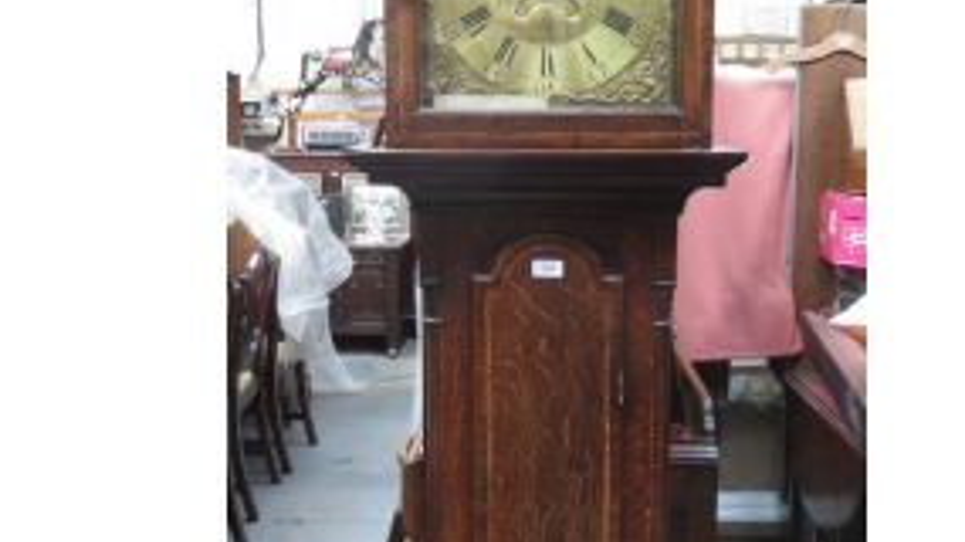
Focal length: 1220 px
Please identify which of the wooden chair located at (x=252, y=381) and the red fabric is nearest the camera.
the red fabric
